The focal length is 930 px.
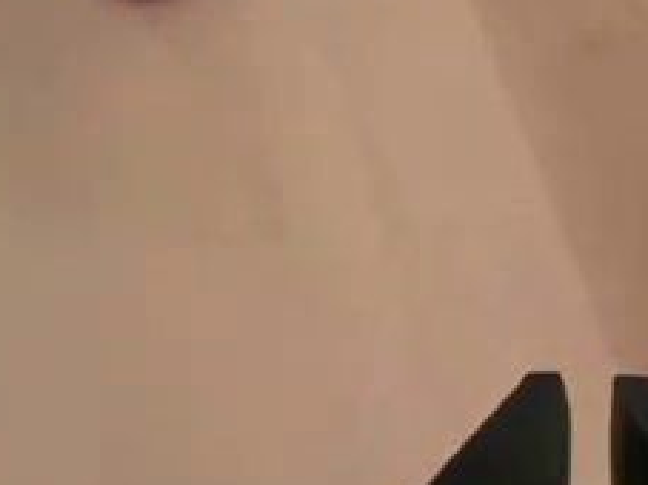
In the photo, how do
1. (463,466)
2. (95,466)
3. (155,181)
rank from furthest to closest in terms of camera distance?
(155,181) → (95,466) → (463,466)

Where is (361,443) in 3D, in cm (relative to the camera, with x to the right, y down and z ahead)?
(1.0, 4.8, 22.3)

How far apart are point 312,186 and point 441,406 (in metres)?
0.07

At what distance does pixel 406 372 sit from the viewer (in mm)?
228

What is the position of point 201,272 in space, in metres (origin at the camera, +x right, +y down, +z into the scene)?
(-0.030, 0.008, 0.247)

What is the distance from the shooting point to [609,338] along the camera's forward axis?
0.23 meters

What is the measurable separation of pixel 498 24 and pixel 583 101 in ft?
0.12

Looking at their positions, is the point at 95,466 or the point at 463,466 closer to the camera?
the point at 463,466

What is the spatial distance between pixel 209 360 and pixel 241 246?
1.21 inches

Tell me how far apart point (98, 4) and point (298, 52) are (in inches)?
2.38

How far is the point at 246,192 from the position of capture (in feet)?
0.83

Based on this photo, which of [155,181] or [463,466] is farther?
[155,181]

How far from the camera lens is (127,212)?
0.26m

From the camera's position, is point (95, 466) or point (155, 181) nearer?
point (95, 466)

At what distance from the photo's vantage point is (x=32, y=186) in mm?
263

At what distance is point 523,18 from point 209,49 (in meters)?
0.09

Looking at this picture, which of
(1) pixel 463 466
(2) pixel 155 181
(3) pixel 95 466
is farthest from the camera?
(2) pixel 155 181

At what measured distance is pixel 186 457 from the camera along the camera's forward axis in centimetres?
22.8

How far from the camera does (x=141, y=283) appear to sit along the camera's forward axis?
248 millimetres

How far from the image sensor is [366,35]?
0.27 meters

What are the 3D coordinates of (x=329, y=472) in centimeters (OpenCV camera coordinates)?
(0.2, 5.4, 22.1)

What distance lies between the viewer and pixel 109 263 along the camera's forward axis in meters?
0.25

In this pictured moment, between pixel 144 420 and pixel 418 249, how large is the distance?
78 mm
